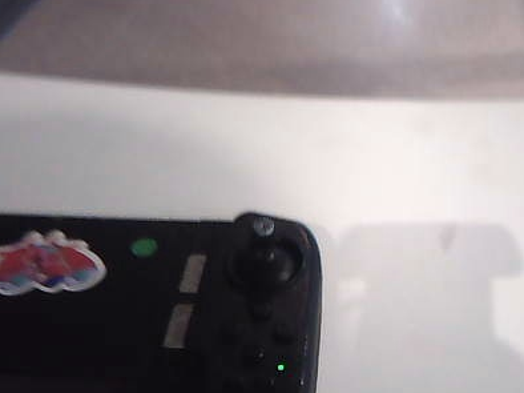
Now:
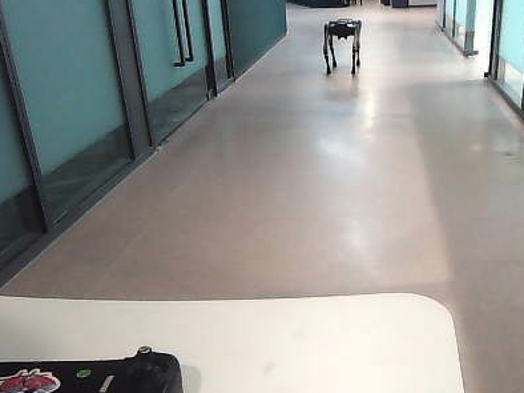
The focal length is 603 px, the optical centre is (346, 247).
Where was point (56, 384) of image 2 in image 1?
[98, 269]
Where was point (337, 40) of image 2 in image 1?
out of view
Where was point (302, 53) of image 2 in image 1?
out of view
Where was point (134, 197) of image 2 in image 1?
out of view
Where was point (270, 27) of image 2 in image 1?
out of view
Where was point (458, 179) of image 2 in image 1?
out of view
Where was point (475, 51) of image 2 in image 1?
out of view
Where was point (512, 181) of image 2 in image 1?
out of view
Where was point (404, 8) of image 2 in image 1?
out of view
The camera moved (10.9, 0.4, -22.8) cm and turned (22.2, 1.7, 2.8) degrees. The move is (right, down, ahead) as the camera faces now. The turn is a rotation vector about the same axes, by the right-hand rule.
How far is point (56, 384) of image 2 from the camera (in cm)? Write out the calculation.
Same point in image 1: (98, 269)
Lens distortion: small
With the camera's turn undone = (98, 269) rotated by (-22.2, -1.7, -2.8) degrees = (58, 536)
Shift in y = 536 - 384 = 152 px
Pixels from centre = 536 - 247 = 289 px
Depth = (focal length · move down - pixels from centre · move ahead) / shift = (603 · 0.4 - 289 · (-22.8)) / 152 = (241.2 - (-6589.2)) / 152 = 6830.4 / 152 = 44.9 cm
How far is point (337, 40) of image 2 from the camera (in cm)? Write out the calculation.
Same point in image 1: out of view, so can't triangulate
Depth by eye ≈ 653.3 cm
